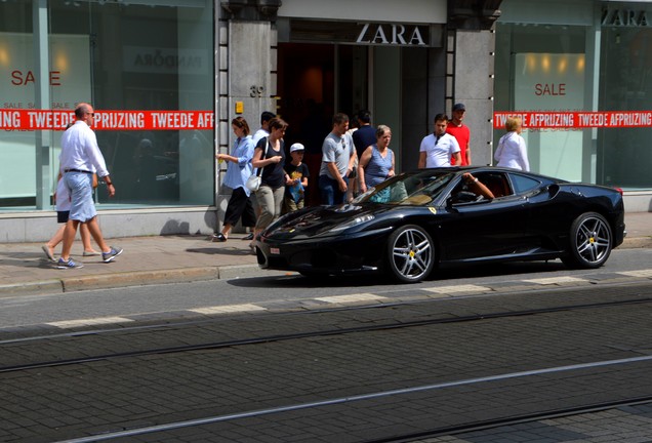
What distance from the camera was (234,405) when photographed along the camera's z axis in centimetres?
695

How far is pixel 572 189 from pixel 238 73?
5.99 meters

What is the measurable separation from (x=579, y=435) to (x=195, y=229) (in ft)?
37.8

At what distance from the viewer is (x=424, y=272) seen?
12.2 meters

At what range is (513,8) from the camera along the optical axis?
64.4ft

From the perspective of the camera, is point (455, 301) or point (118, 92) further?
point (118, 92)

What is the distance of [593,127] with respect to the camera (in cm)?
2069

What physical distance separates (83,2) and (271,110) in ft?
10.4

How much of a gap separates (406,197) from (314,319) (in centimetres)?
299

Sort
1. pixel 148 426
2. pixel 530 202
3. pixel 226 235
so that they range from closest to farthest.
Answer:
pixel 148 426 < pixel 530 202 < pixel 226 235

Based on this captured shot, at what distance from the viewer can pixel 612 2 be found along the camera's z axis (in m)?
20.4

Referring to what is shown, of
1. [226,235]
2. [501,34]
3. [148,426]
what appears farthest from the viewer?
[501,34]

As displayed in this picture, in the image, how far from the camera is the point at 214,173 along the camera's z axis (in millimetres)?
17438

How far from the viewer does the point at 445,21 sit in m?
18.7

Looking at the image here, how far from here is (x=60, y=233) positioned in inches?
541

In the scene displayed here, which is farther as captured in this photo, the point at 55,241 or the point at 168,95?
the point at 168,95

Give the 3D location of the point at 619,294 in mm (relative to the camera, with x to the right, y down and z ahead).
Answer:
(2912, 727, 11328)

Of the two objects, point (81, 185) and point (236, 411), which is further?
point (81, 185)

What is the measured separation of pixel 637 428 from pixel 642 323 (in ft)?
11.4

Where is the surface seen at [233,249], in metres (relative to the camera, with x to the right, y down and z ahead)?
(-1.24, 0.38, 15.29)

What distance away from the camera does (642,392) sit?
7.25m

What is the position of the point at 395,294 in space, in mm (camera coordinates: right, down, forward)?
(687, 728, 11352)

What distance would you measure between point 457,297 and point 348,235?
1329 mm
